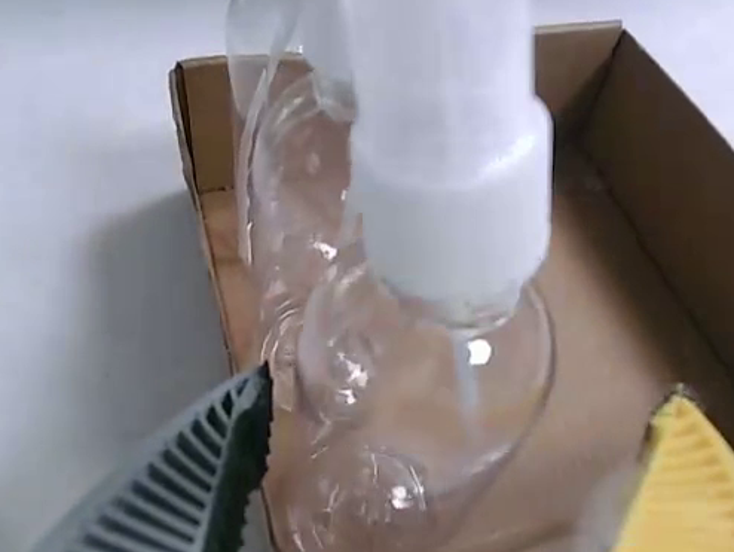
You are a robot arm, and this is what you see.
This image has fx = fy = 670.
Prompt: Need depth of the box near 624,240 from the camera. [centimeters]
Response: Maybe 28.4 centimeters.

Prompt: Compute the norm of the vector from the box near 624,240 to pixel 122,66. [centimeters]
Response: Roughly 25.2 centimeters in a straight line.

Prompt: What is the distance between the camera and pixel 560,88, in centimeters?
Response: About 28.6 centimeters.

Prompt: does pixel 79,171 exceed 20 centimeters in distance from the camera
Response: yes

